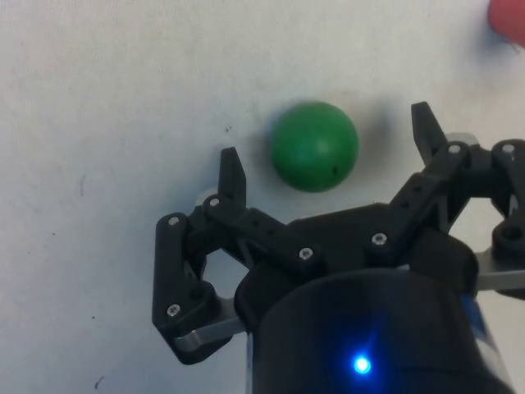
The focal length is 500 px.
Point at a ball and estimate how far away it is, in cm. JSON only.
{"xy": [313, 145], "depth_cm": 22.4}
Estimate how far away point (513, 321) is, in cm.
38.7
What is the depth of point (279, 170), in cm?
23.9
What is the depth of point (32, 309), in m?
0.311
